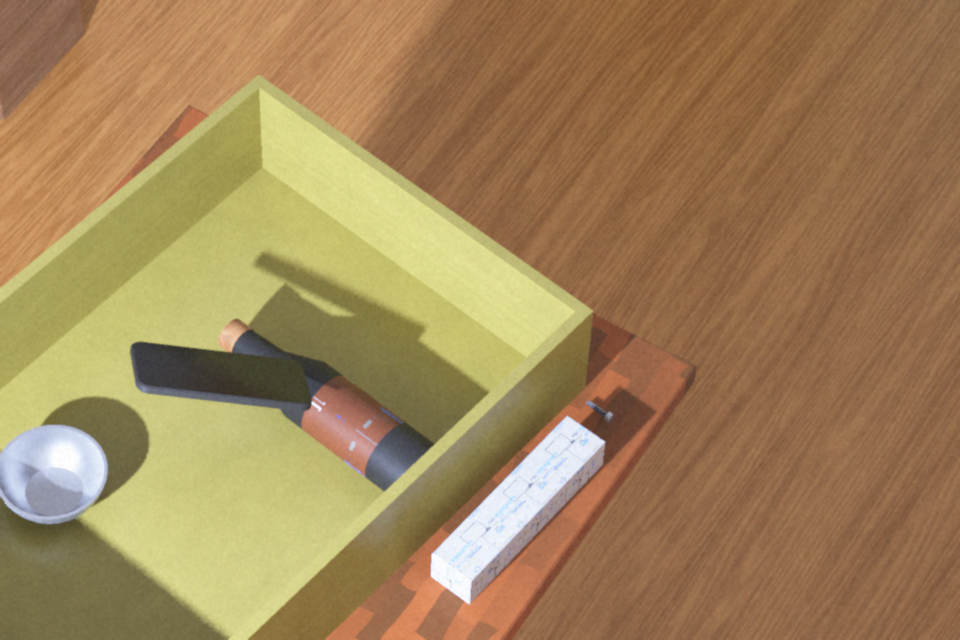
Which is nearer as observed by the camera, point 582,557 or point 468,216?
point 582,557

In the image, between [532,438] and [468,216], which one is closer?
[532,438]

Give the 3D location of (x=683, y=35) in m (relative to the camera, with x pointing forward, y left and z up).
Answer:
(4.121, -0.277, 0.387)

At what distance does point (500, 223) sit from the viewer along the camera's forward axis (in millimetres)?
3925

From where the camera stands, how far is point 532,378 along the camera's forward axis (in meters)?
2.624

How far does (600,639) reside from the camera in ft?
11.717

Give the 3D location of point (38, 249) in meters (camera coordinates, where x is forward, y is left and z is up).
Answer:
(3.877, 0.565, 0.090)

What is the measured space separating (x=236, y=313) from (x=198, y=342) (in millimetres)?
47

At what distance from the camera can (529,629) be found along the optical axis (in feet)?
11.733

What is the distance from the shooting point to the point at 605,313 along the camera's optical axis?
12.620ft

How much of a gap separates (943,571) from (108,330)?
4.224ft

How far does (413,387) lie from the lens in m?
2.737

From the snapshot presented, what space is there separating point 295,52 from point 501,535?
1.595 meters

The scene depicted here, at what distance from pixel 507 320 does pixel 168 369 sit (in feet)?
1.069

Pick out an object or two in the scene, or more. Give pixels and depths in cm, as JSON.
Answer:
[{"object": "bowl", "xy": [52, 473], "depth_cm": 266.7}, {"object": "box", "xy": [517, 509], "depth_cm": 262.3}]

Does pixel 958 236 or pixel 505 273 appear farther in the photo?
pixel 958 236

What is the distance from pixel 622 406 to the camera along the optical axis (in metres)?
2.735

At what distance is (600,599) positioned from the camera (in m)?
3.603
